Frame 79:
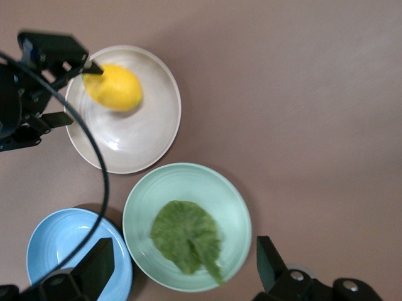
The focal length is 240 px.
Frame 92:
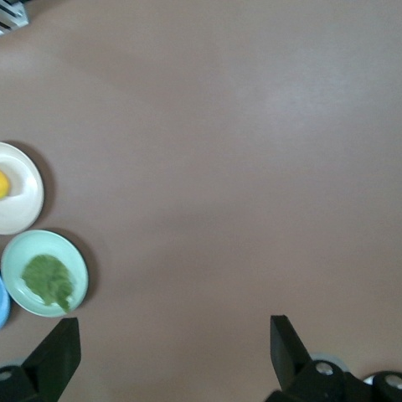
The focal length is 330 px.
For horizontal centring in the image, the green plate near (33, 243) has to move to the right.
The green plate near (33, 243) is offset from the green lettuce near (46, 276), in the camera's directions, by 29 millimeters left, 72 millimeters up and 1 millimeter back.
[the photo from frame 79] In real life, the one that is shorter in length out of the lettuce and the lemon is the lemon.
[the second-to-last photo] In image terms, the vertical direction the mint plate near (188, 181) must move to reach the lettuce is down.
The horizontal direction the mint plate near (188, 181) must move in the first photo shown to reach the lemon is left.
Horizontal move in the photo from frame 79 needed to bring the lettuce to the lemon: left.
